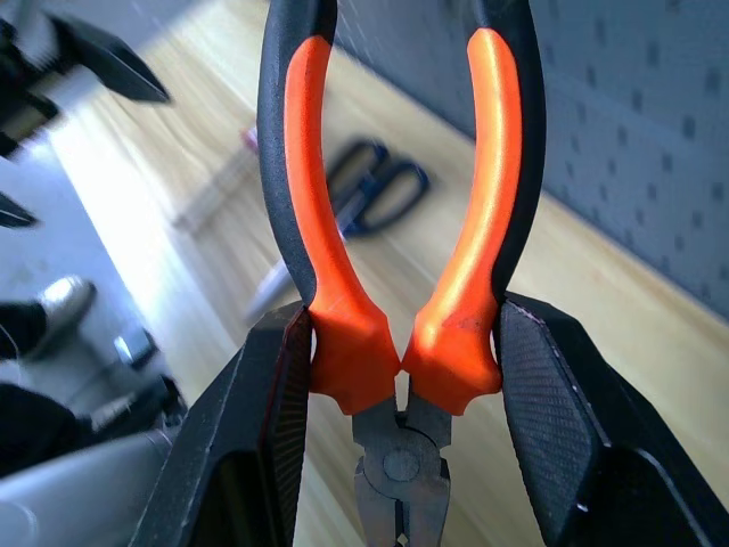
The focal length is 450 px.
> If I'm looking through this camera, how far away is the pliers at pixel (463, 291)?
The camera is 9.0 centimetres from the pliers at pixel (463, 291).
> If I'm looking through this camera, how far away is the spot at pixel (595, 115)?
The camera is 23.5 centimetres from the spot at pixel (595, 115).
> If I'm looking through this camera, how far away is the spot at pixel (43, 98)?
The camera is 24.1 centimetres from the spot at pixel (43, 98).
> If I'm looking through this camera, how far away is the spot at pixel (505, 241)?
The camera is 8.7 centimetres from the spot at pixel (505, 241).
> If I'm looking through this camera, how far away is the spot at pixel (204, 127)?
The camera is 42.2 centimetres from the spot at pixel (204, 127).
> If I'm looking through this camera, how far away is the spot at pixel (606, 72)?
The camera is 20.9 centimetres from the spot at pixel (606, 72).
